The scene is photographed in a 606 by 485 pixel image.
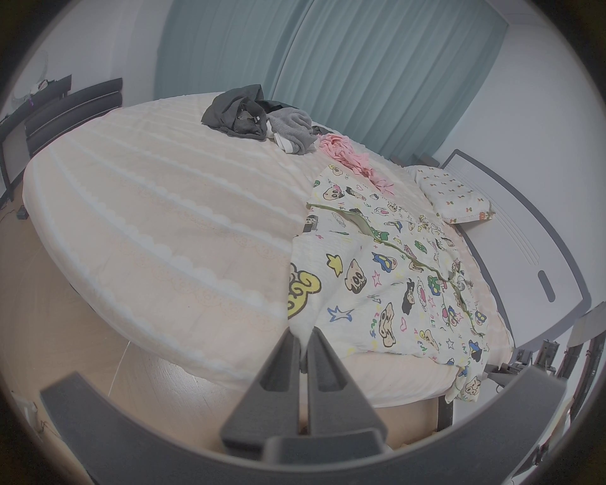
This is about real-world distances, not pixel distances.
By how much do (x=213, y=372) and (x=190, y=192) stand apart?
236 millimetres

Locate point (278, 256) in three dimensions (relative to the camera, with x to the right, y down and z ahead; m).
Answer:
(-0.029, 0.017, 0.199)

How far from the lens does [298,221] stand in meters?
0.262

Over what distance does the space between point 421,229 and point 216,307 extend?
1.840 ft

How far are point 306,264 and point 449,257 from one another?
22.71 inches

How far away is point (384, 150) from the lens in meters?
1.435

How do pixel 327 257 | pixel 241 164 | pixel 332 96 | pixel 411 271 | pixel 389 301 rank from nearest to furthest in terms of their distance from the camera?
1. pixel 327 257
2. pixel 389 301
3. pixel 411 271
4. pixel 241 164
5. pixel 332 96

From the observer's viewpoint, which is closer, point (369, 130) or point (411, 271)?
point (411, 271)

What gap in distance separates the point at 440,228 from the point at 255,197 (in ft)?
2.287

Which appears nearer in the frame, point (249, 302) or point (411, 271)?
point (249, 302)

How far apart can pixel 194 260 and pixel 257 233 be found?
8.4cm

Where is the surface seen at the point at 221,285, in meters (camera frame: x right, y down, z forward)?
(-0.083, 0.043, 0.153)

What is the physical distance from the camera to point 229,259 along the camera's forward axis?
0.568 ft

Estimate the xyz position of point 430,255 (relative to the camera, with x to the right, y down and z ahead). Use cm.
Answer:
(34.7, 3.6, 37.0)

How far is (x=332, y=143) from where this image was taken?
1.952 ft

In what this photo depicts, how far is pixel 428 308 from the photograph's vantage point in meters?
0.242

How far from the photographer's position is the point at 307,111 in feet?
4.189

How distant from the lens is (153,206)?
0.172m

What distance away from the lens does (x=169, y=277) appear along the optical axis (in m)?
0.136

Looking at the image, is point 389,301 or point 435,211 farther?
point 435,211

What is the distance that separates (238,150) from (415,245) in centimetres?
51.1

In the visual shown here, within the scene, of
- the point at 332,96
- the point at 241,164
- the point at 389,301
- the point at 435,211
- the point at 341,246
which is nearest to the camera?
the point at 341,246

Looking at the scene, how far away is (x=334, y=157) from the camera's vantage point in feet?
1.831
